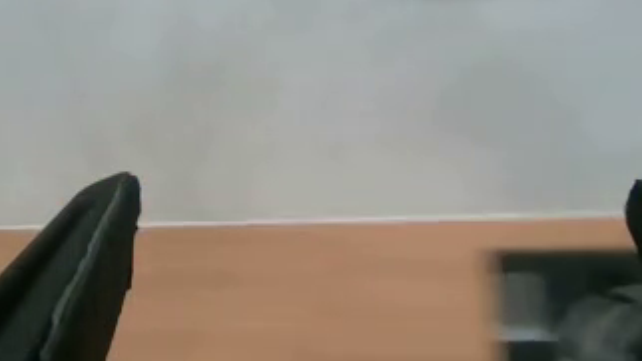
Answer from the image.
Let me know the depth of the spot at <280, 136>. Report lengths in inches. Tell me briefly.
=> Seen from the camera, the spot at <280, 136> lies at a depth of 33.1 inches.
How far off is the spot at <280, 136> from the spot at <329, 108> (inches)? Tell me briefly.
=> Measured in 3D, the distance from the spot at <329, 108> to the spot at <280, 136> is 3.0 inches.
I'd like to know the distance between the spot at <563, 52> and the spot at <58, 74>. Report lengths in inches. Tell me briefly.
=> distance from the spot at <563, 52> to the spot at <58, 74> is roughly 23.9 inches
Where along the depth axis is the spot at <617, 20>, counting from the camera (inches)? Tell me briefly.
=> Relative to the camera, the spot at <617, 20> sits at a depth of 28.3 inches.
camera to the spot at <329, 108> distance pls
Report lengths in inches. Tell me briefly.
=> From where the picture was taken, the spot at <329, 108> is about 32.0 inches away.
